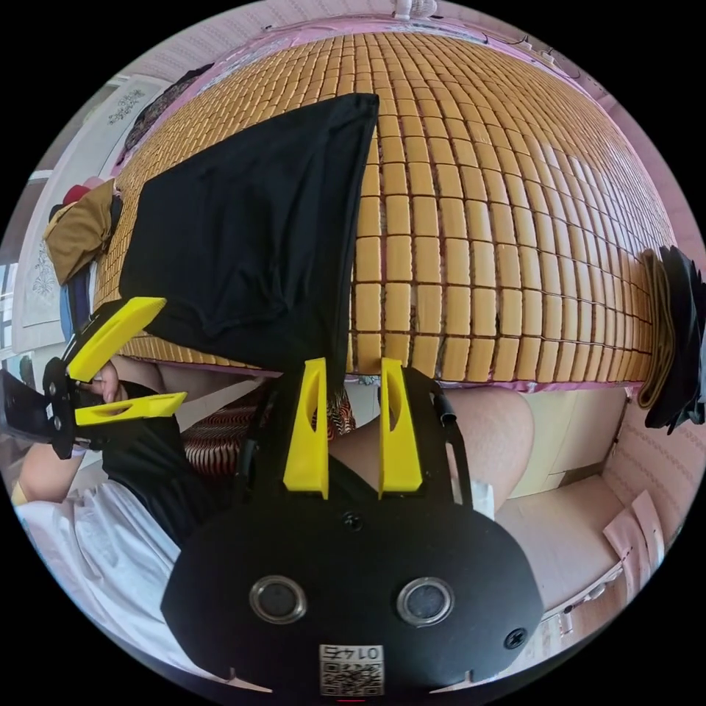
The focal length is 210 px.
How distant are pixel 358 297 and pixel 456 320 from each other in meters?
0.08

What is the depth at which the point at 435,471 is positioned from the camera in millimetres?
60

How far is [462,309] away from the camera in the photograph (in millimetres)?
147

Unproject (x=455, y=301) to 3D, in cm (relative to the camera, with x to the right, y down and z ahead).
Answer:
(8.2, -4.6, 14.8)

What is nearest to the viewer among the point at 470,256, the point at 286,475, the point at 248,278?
the point at 286,475

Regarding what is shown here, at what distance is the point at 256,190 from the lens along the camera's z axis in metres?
0.15

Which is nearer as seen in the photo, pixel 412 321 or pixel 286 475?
pixel 286 475

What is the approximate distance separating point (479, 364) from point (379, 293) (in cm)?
10.1

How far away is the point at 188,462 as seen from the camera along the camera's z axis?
0.27 meters

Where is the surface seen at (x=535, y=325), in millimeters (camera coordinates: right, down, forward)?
(158, -30, 133)

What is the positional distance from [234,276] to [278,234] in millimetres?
62

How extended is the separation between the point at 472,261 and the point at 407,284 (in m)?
0.06

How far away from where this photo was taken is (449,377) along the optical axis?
0.17 m

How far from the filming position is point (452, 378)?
0.16 m

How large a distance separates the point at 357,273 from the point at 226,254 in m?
0.14

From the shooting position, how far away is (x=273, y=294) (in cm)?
16.2

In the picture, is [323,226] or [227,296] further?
[227,296]

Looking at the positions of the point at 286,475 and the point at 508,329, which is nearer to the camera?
the point at 286,475

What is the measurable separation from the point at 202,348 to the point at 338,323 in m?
0.17

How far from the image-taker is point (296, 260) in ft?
0.50

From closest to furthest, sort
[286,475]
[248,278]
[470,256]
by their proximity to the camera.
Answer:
[286,475] → [470,256] → [248,278]

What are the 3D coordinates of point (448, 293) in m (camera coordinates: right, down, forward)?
(0.077, -0.052, 0.148)

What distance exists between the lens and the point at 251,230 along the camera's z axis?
0.521 feet
